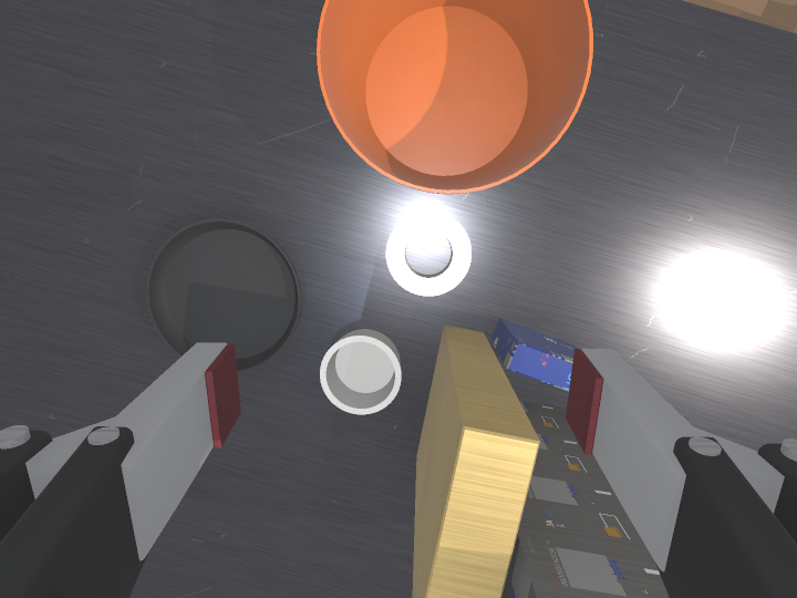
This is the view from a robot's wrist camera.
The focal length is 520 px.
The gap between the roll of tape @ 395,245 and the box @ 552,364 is 1.6 in.
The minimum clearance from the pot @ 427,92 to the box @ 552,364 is 3.5 in.
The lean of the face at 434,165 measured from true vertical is 90 deg.
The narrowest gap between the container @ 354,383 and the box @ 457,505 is 0.9 in.
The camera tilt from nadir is 9 deg.
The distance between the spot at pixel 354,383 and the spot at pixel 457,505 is 7.6 in.
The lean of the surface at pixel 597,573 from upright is 0 deg.
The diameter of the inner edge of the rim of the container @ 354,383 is 1.9 in.
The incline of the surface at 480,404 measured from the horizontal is 90 deg.
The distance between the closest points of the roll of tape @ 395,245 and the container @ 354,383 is 1.5 in.
